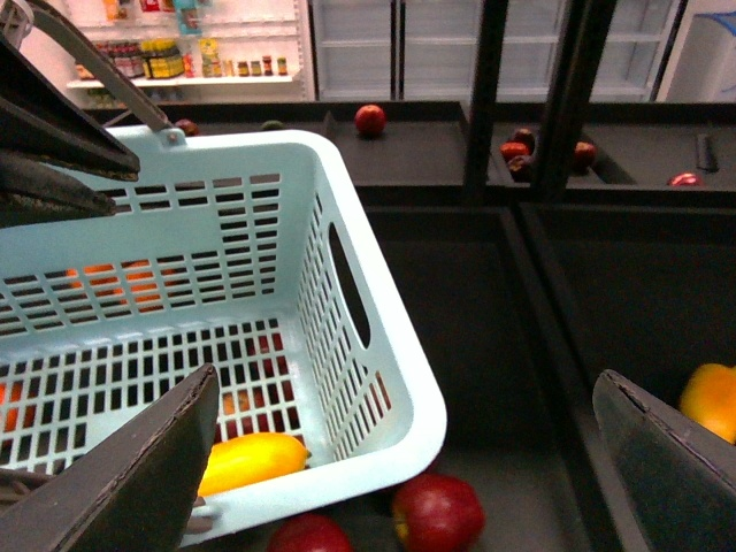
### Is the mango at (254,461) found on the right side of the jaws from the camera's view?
No

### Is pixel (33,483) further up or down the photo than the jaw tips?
Down

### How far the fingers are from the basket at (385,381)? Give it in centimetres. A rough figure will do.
17 cm

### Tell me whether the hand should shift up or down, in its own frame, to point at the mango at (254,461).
Down

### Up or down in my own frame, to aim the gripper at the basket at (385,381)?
Down

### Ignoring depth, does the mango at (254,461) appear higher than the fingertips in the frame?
No

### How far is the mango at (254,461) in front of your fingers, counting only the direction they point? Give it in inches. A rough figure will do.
6 in

